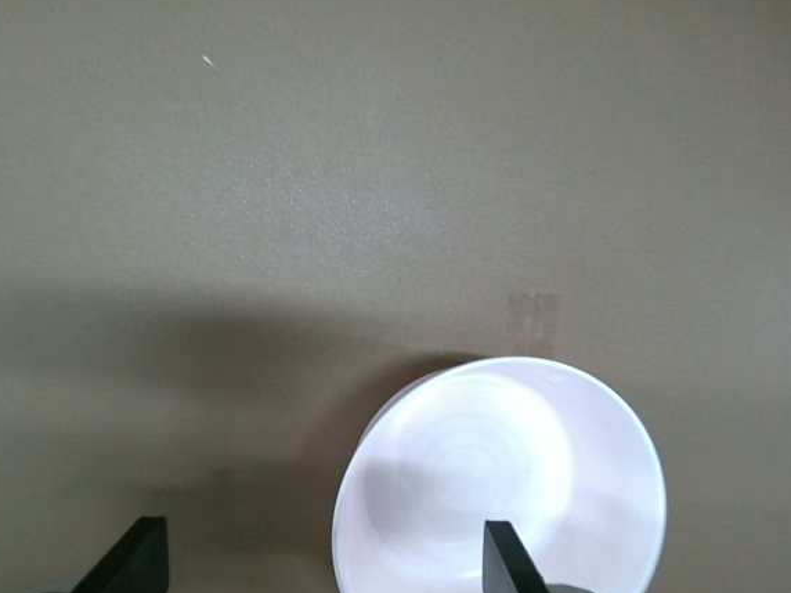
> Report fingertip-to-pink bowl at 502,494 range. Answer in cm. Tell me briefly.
9 cm from the fingertips.
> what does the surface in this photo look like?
it's a plain, smooth brownish-gray surface with a few small marks on it.
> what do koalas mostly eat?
koalas mostly eat eucalyptus leaves.
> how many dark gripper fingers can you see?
two
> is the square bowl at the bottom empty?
the bowl is round, not square, and no food is visible in it
